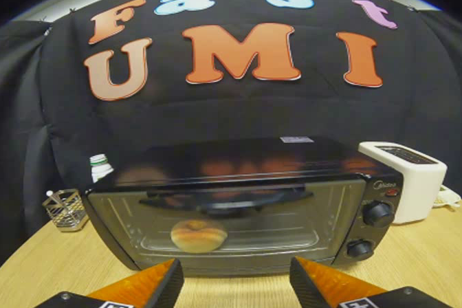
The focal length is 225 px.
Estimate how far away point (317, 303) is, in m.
0.093
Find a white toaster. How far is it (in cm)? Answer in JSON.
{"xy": [411, 179], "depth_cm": 34.8}
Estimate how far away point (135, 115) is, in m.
0.657
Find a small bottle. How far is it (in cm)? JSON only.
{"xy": [99, 168], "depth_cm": 41.6}
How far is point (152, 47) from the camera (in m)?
0.535
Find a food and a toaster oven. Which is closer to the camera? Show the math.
Food: at (198, 235), depth ≈ 25.7 cm
Toaster oven: at (243, 206), depth ≈ 23.1 cm
Comparison: 23.1 < 25.7
Closer: toaster oven
